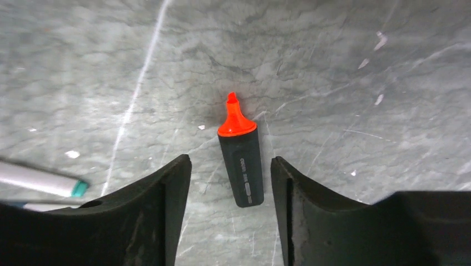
The left-right offset of the blue cap at (80, 188) with respect to the end effector is 118 millimetres left.
From the lens, the blue cap at (80, 188) is about 185 millimetres away.
